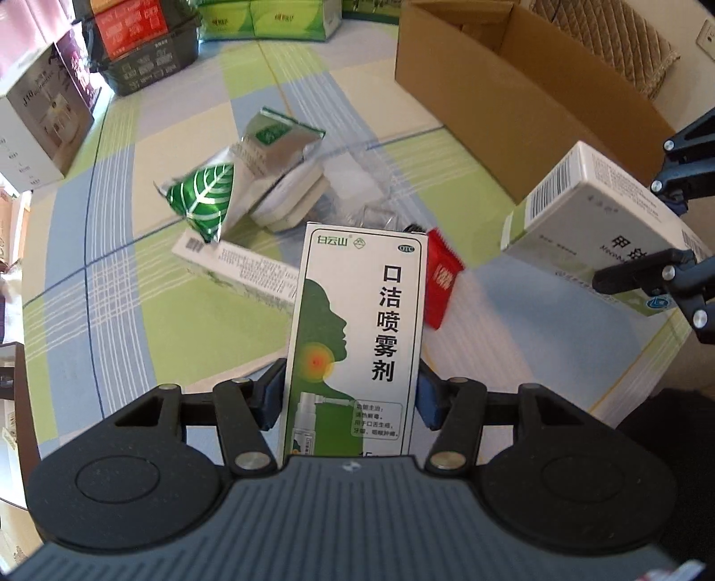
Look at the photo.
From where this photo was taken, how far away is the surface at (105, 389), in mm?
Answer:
237 millimeters.
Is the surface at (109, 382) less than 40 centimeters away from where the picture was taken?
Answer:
Yes.
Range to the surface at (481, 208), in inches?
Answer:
12.4 inches.
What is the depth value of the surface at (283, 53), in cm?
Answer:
43.3 centimeters.
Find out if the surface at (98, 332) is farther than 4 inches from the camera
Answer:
Yes.
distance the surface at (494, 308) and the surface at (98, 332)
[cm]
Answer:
37.6 centimeters.
